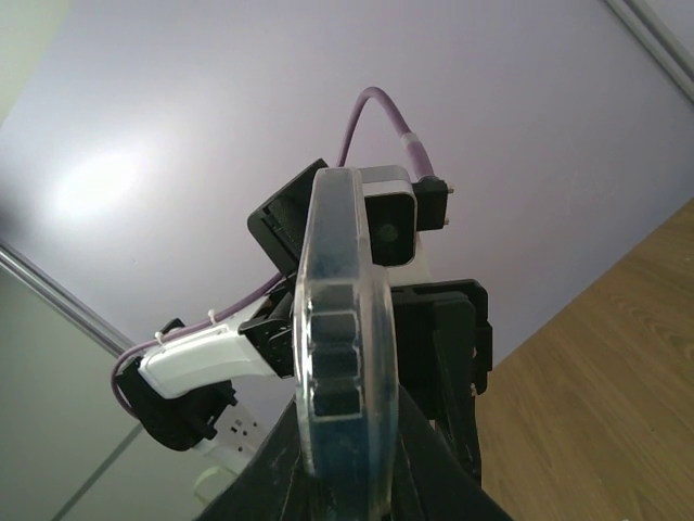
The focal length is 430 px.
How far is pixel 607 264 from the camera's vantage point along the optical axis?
746 millimetres

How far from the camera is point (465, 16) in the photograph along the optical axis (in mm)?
650

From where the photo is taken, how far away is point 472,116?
2.269 feet

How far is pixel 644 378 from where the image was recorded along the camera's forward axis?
1.625 ft

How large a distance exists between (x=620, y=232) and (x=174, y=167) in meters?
0.790

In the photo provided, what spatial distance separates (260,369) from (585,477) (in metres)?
0.383

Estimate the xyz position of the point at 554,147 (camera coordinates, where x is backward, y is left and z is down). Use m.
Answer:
(-0.697, -0.341, -0.190)

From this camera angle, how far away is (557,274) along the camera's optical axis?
2.481 ft

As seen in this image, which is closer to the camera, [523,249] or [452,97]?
[452,97]

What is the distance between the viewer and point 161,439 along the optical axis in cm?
47.2

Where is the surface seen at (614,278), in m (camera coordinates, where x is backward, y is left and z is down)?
(-0.659, -0.416, 0.025)

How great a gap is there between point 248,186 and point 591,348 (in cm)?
60.0

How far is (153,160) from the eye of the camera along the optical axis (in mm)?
746

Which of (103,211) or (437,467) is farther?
(103,211)

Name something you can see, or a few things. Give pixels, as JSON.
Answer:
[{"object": "clear case", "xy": [341, 326]}]

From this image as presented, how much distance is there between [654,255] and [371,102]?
493 millimetres

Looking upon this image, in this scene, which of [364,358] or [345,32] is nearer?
[364,358]

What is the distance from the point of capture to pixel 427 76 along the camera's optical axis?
26.71 inches
